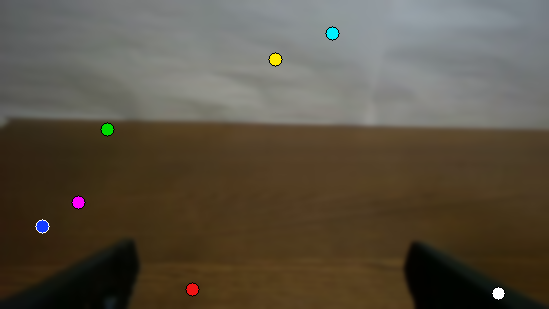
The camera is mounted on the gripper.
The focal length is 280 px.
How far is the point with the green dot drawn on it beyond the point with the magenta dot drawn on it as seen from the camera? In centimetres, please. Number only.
20.8
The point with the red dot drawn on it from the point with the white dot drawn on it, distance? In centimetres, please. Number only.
27.2
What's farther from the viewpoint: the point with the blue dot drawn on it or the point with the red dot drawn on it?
point with the blue dot drawn on it
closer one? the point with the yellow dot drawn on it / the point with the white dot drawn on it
point with the white dot drawn on it
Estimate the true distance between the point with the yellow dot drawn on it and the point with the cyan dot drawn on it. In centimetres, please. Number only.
12.7
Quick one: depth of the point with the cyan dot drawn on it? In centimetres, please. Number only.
56.1
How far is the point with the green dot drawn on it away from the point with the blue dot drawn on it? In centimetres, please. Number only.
29.4
